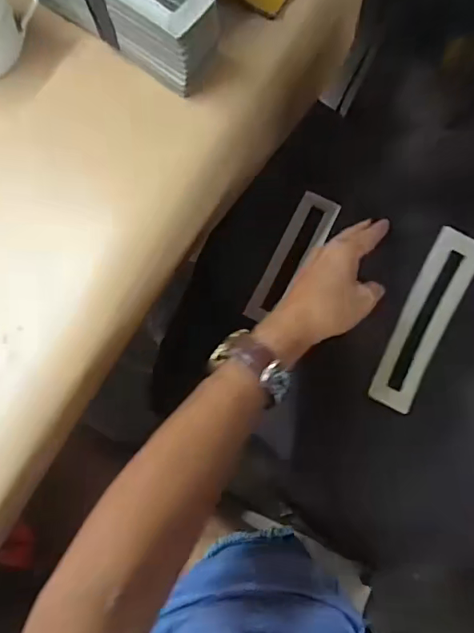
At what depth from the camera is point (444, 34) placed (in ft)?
1.633

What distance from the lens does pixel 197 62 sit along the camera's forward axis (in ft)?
1.058

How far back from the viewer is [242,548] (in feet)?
1.285

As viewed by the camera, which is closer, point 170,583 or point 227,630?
point 170,583

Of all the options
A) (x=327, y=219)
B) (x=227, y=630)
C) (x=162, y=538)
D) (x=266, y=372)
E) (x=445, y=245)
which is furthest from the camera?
(x=327, y=219)

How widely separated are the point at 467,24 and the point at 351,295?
370 millimetres

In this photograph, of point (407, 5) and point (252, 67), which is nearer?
point (252, 67)

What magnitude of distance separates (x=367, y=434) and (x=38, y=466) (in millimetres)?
259

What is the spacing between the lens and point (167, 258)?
337mm

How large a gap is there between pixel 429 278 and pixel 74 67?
33.1cm

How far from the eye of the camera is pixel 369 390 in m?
0.384

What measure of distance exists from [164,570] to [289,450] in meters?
0.195

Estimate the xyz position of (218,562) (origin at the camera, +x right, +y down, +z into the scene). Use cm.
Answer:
(-1.6, 20.4, 37.9)

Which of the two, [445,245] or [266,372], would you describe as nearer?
[266,372]

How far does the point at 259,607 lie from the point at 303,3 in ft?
1.563

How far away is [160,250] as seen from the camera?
330 mm

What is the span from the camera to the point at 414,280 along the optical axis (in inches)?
15.46

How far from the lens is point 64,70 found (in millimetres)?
343

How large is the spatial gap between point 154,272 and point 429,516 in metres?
0.308

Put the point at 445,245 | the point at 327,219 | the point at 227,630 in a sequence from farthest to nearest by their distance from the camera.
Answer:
the point at 327,219
the point at 445,245
the point at 227,630

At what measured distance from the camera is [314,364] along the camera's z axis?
15.55 inches

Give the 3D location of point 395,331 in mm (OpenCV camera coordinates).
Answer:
(132, 12, 389)

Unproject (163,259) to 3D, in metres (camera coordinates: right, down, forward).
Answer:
(-0.054, -0.042, 0.333)
